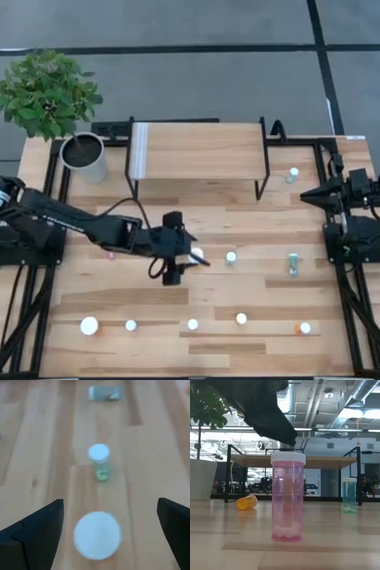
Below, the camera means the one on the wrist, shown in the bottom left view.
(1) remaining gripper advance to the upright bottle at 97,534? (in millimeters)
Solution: 40 mm ahead.
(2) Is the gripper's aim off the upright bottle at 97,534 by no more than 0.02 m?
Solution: No
